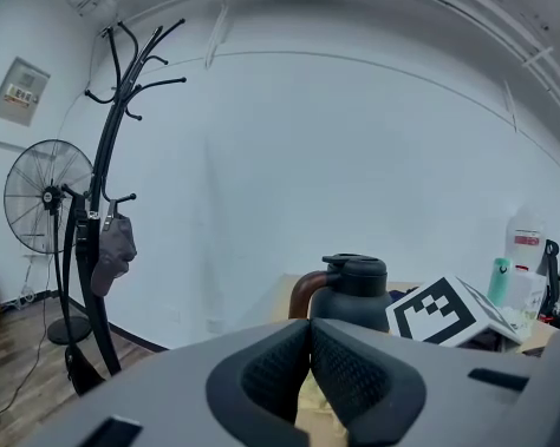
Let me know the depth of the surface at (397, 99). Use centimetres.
88.9

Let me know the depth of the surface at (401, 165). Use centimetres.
88.7

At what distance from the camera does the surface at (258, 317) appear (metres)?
0.978

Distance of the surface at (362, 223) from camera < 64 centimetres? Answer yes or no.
No

